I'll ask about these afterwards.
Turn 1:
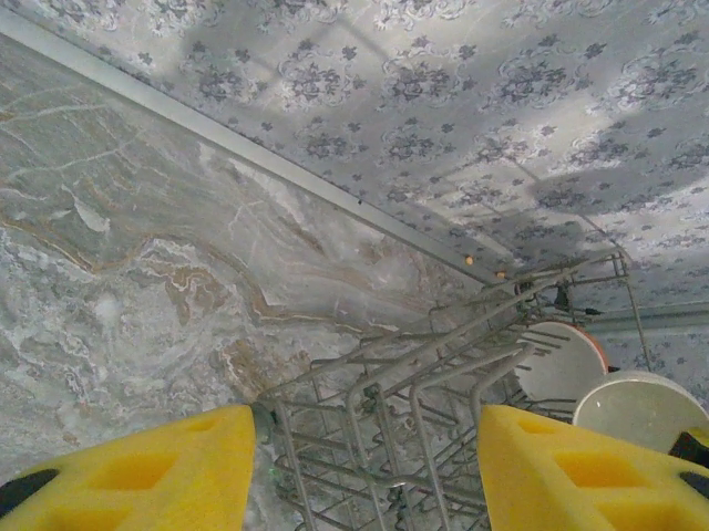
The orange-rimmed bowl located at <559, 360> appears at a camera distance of 54 centimeters.
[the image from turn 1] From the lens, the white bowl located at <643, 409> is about 43 centimeters away.
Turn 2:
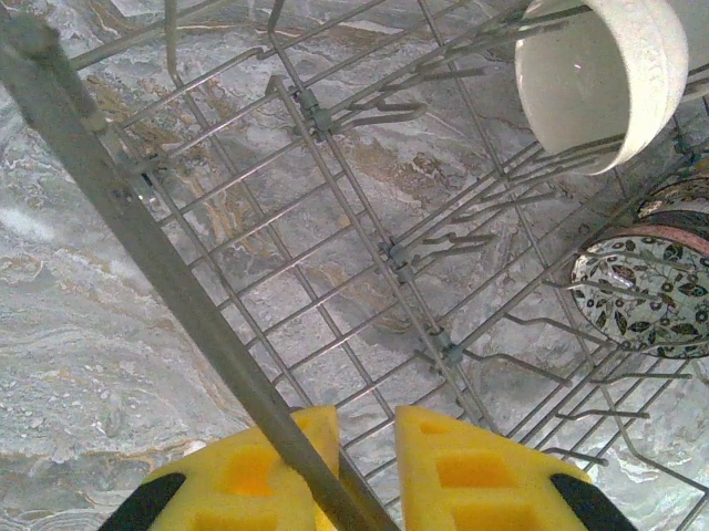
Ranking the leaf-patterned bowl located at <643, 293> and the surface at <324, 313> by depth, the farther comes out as the leaf-patterned bowl located at <643, 293>.
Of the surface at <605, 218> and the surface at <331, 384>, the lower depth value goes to the surface at <331, 384>.
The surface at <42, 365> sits 26 centimeters from the camera.
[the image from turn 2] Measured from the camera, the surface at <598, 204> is 41 centimeters away.
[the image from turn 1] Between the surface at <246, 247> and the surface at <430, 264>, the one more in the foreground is the surface at <246, 247>.
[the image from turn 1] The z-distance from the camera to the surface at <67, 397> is 29 centimeters.
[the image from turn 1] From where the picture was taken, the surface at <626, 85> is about 32 centimeters away.
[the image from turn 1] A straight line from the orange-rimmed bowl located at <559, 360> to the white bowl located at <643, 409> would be 12 centimeters long.
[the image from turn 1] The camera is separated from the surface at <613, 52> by 30 centimeters.
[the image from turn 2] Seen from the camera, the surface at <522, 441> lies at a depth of 39 centimeters.
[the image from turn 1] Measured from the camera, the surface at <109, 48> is 35 centimeters away.
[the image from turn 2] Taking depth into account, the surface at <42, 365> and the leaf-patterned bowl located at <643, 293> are 45 centimeters apart.
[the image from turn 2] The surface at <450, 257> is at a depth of 35 centimeters.
